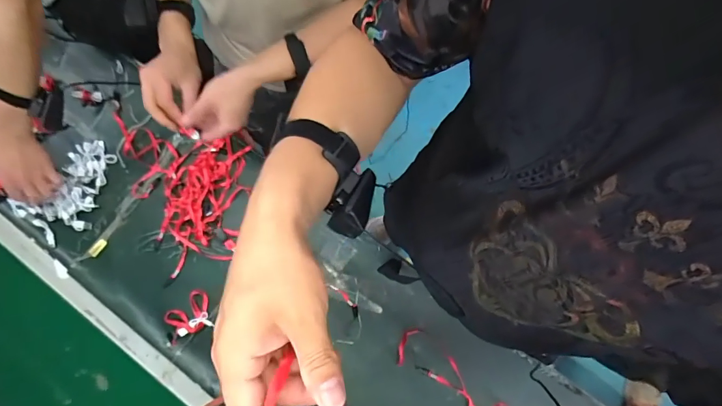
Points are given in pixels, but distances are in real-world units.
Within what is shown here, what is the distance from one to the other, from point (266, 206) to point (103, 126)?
0.79 meters

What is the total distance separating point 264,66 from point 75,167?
0.51m

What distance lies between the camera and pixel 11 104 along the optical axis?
2.189 feet

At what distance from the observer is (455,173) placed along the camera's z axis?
1.291ft

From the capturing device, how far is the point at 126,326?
2.428 feet

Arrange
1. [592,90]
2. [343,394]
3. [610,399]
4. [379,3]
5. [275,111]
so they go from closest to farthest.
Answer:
[592,90] → [343,394] → [379,3] → [610,399] → [275,111]

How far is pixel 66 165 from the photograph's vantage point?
830mm

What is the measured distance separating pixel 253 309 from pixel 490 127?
0.22 meters

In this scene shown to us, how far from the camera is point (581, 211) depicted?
0.25 meters

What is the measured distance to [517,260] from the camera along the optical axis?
32.5 cm

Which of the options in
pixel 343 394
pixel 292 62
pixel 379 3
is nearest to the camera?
pixel 343 394

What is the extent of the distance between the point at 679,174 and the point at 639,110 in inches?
1.52

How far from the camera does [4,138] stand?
67.1 cm

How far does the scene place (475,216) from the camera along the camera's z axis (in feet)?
1.19

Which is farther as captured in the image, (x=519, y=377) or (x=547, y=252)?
(x=519, y=377)

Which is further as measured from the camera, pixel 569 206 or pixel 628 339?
pixel 628 339

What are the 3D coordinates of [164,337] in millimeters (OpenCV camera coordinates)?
(-363, 250, 738)

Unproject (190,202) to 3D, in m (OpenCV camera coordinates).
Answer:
(-0.330, -0.001, 0.778)

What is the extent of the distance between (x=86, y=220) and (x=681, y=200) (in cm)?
92.1

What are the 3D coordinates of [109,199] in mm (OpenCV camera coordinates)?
(-503, -7, 806)

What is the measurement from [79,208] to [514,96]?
84.2 cm

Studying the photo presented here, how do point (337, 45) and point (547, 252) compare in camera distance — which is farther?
point (337, 45)

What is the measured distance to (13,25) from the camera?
60.1 centimetres
